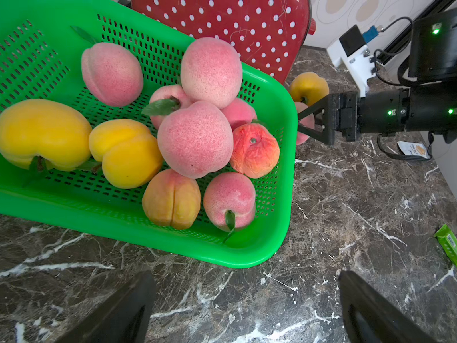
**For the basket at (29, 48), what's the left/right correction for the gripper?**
Probably 0.267 m to the left.

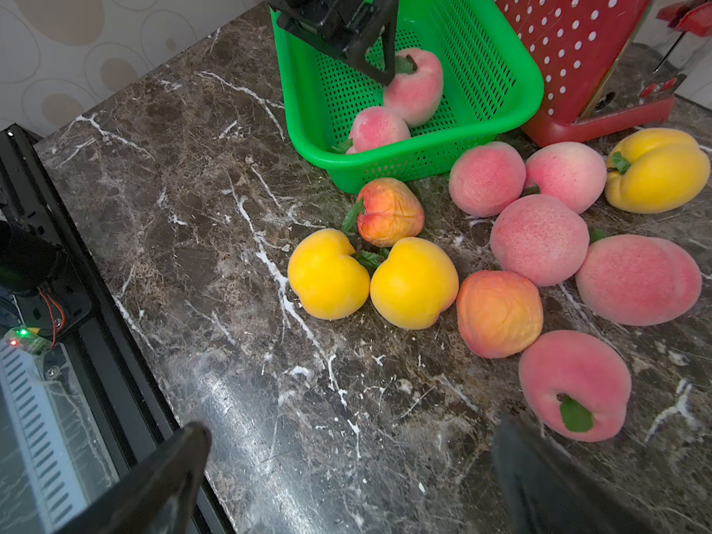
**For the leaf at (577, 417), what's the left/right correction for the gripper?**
Probably 0.156 m to the right.

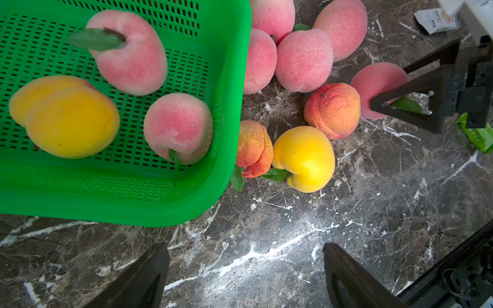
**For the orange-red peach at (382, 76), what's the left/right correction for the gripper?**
Probably 0.191 m to the right.

